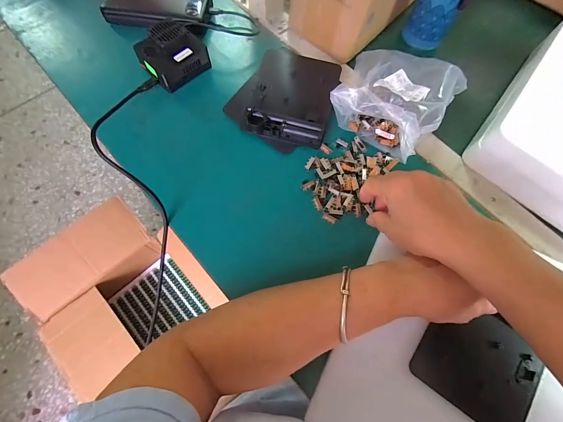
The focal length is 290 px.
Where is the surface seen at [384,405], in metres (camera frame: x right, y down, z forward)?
(0.096, 0.181, 0.266)

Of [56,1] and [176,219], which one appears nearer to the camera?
[176,219]

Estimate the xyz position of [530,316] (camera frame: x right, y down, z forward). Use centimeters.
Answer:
(17.5, 7.4, 20.1)

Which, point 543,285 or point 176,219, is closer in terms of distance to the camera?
point 543,285

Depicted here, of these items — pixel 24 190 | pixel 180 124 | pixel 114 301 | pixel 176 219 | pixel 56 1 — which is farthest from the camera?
pixel 24 190

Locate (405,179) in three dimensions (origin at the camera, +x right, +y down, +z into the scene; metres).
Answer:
(0.116, -0.030, 0.266)

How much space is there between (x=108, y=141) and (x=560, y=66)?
60.7 centimetres

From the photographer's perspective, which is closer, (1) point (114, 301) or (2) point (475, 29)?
(2) point (475, 29)

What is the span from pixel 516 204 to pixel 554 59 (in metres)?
0.224

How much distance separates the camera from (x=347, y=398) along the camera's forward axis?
0.267 metres

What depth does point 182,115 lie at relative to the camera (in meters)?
0.388

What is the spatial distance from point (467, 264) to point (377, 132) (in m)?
0.209

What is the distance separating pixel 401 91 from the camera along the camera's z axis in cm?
36.7

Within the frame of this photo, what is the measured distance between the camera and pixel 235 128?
0.381 metres

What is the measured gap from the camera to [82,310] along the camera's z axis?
2.251 ft

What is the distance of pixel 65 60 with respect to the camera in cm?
41.9

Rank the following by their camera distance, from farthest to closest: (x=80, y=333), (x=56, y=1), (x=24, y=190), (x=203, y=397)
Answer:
(x=24, y=190)
(x=80, y=333)
(x=56, y=1)
(x=203, y=397)

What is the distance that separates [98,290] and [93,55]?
55.2 cm

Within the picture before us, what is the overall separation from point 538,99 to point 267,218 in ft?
1.292

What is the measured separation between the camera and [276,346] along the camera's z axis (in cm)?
24.5

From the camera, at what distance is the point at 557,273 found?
20.6 centimetres

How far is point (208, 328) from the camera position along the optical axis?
0.249 metres

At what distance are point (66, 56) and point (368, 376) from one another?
57.9cm
